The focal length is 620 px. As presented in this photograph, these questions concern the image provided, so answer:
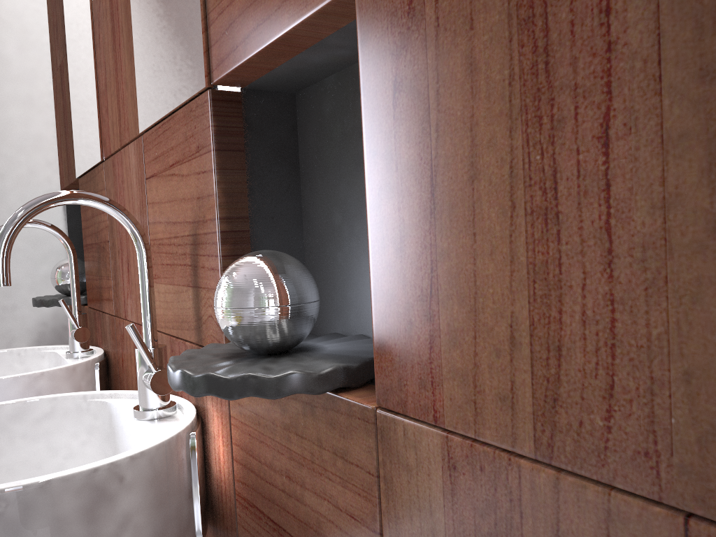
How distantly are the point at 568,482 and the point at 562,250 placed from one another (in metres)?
0.12

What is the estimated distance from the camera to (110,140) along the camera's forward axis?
119 cm

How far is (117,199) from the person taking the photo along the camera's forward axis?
1.18m

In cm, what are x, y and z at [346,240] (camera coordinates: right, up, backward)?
(-1, 3, -72)

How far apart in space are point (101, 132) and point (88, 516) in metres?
0.86

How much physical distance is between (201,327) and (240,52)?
35 centimetres

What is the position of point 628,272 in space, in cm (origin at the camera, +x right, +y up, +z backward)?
(13, 0, -29)

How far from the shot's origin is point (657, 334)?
28 centimetres

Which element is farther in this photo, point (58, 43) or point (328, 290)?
point (58, 43)

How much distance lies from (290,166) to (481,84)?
463mm

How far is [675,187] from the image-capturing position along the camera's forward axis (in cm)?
27

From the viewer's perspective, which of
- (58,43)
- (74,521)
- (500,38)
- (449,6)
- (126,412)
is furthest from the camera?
(58,43)

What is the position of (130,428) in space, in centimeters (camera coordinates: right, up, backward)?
(-31, -22, -85)

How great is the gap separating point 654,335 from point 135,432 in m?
0.71

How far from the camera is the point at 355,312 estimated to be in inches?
28.0

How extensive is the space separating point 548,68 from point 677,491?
212 millimetres

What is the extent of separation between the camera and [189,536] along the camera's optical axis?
750mm

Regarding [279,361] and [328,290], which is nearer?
[279,361]

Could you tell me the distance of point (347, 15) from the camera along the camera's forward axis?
0.53 meters

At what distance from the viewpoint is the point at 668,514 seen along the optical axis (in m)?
0.28

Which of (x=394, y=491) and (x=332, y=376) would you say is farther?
(x=332, y=376)

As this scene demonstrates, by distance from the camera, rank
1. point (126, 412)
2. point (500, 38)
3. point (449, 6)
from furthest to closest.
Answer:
1. point (126, 412)
2. point (449, 6)
3. point (500, 38)

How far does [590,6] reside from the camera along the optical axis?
0.30 meters
